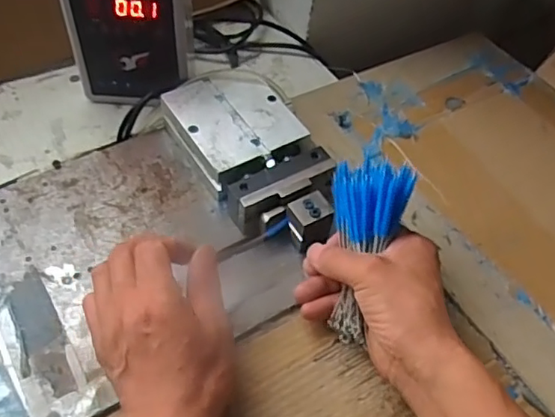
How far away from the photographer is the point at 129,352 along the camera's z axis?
0.350m

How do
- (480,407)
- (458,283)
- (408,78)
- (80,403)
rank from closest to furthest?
(480,407)
(80,403)
(458,283)
(408,78)

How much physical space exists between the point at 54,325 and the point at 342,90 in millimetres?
375

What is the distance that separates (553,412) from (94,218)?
39.1 centimetres

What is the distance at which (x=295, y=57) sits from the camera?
655 mm

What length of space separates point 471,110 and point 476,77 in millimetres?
63

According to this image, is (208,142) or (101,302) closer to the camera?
(101,302)

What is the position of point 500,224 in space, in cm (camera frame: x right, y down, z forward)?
(20.4, 1.4, 52.1)

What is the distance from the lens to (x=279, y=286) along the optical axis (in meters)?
0.457

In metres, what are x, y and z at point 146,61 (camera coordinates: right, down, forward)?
(-0.126, -0.142, 0.544)

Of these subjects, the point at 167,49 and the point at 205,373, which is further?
the point at 167,49

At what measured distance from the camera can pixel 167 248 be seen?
392 millimetres

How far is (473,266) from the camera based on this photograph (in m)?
0.487

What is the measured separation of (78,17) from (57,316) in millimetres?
266

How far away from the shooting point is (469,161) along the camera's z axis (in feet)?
1.860

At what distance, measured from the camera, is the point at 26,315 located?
42.3 centimetres

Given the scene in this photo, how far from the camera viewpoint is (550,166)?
57.7cm

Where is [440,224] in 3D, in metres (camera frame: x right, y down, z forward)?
(0.147, 0.015, 0.513)

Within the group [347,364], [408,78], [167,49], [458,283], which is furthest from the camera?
[408,78]

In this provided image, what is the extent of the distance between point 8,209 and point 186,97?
0.186 m

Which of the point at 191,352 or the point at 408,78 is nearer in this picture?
the point at 191,352

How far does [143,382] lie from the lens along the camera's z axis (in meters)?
0.347

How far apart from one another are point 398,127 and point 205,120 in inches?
8.04
